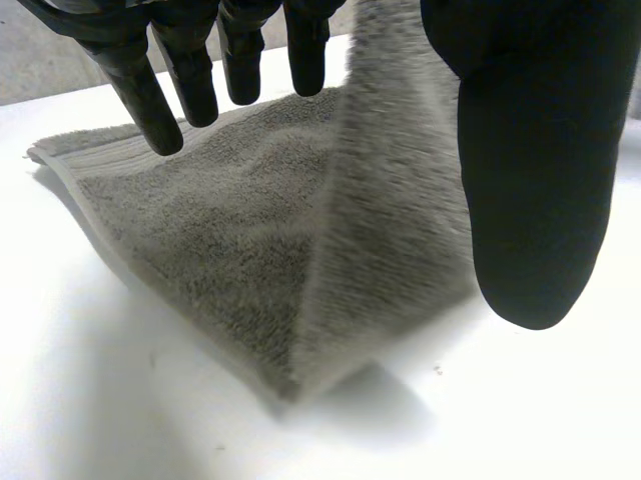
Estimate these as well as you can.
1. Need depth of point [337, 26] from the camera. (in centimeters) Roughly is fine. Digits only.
80
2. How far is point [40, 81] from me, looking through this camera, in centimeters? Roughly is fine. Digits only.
51
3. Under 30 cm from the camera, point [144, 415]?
yes
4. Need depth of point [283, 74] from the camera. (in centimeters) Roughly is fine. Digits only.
59
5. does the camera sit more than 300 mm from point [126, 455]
no
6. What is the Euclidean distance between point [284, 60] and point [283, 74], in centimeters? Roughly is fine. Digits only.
9
